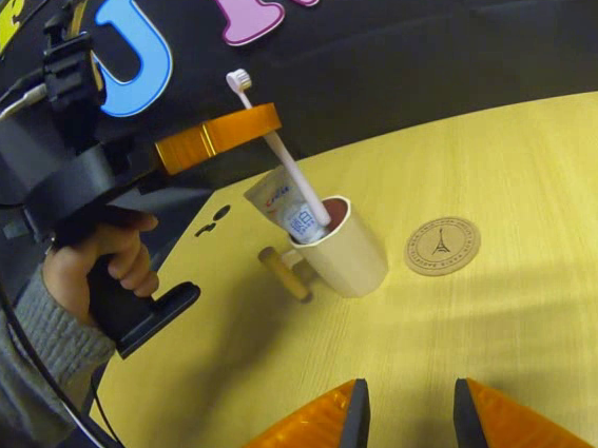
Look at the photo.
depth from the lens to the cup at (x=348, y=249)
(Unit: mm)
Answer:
348mm.
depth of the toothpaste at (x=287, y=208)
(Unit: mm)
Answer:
339mm.
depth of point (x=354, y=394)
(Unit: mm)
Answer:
128mm.
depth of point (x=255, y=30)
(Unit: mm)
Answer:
491mm.
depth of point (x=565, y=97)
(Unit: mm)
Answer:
429mm.
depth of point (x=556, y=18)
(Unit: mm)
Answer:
323mm.
